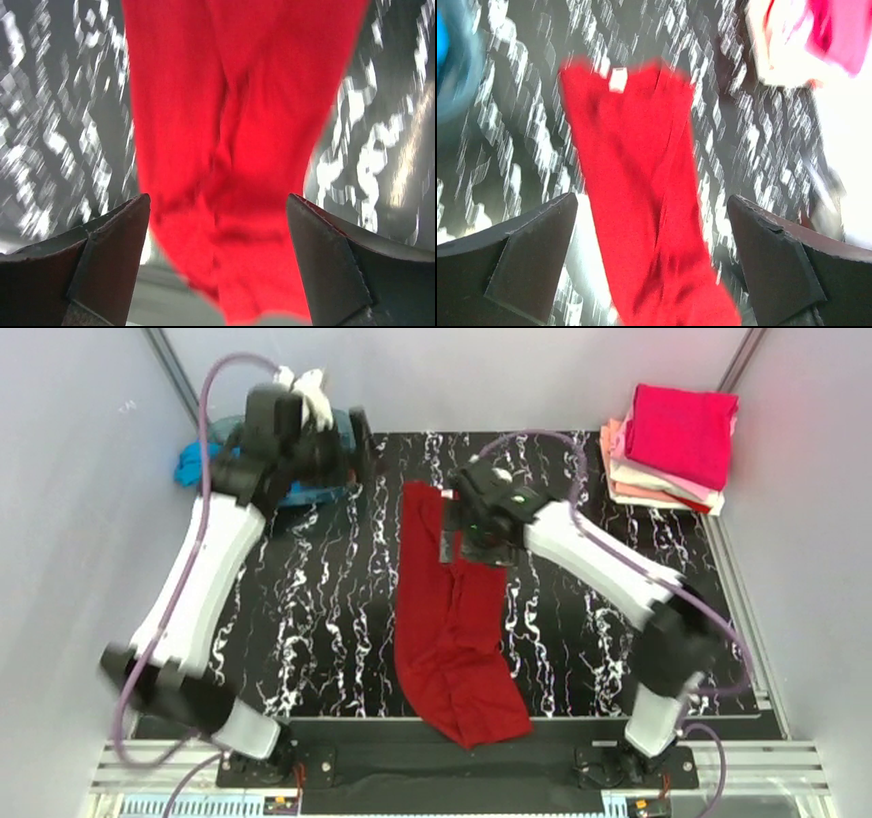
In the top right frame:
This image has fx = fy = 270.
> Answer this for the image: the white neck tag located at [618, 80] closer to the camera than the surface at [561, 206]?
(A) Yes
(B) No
B
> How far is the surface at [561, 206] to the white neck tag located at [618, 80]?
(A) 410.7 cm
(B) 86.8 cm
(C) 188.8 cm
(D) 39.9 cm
D
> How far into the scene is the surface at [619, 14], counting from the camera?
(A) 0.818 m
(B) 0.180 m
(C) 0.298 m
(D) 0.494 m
D
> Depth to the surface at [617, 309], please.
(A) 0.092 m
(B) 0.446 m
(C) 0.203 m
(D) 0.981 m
B
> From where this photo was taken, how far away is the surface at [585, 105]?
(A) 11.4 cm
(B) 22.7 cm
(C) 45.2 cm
C
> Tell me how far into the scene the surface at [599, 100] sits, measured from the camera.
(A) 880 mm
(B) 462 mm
B
